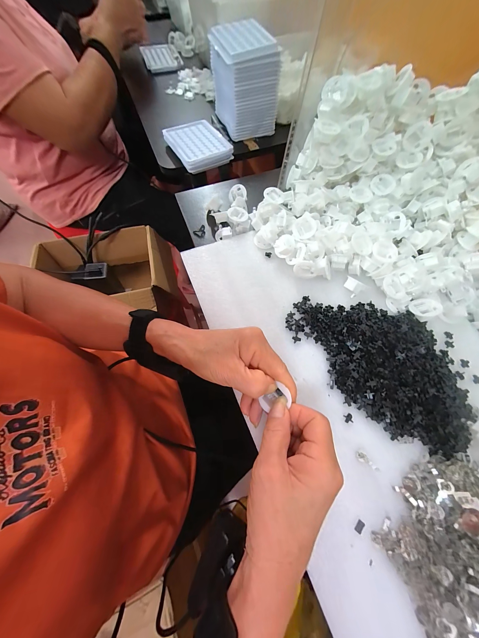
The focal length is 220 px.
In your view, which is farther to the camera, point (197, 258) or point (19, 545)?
point (197, 258)

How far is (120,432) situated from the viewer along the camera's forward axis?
0.250 metres

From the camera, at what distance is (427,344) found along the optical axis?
26.7 centimetres

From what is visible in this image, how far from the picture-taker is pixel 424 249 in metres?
0.305

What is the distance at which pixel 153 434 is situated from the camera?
0.982 feet

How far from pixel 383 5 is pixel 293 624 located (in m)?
1.207

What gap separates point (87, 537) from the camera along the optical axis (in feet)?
0.574

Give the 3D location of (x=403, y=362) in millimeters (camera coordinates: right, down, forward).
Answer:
(185, 49, 249)

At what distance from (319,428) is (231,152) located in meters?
0.485

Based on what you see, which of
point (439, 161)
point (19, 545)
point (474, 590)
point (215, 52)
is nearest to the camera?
point (19, 545)

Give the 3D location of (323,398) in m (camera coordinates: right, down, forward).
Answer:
(0.096, 0.091, 0.251)

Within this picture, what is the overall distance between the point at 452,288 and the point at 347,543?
324 mm

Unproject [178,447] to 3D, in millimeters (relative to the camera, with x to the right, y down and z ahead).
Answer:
(-90, 187, 321)

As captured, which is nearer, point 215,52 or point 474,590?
point 474,590

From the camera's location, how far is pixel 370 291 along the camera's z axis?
300mm

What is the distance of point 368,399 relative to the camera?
0.242 m

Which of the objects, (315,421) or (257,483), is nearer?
(257,483)

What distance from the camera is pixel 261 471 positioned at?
165 mm

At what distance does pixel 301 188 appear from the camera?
0.326 metres

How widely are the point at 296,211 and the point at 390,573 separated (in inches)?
16.44

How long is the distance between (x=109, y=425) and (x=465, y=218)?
0.518 m

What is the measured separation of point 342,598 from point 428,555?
82mm

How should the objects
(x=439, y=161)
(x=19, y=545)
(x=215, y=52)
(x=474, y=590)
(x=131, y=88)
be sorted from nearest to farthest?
1. (x=19, y=545)
2. (x=474, y=590)
3. (x=439, y=161)
4. (x=215, y=52)
5. (x=131, y=88)
